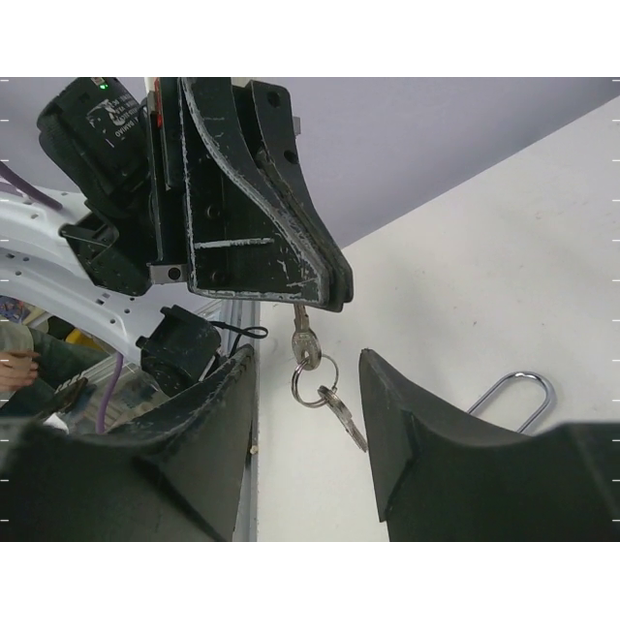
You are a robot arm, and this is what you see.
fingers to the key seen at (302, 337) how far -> 0.008 metres
